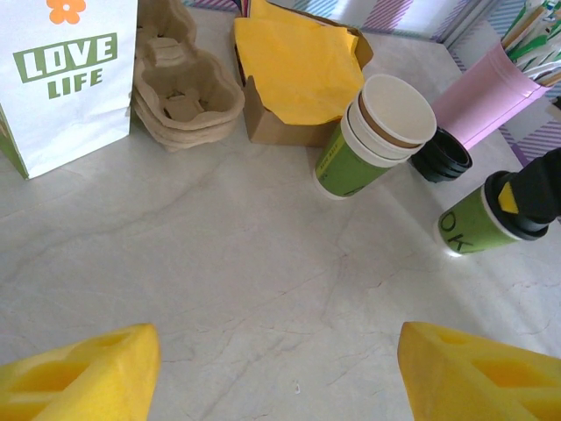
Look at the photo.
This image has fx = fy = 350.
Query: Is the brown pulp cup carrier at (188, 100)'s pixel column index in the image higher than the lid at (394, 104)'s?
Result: no
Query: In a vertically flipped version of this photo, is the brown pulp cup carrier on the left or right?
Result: left
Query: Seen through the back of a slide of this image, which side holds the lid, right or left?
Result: left
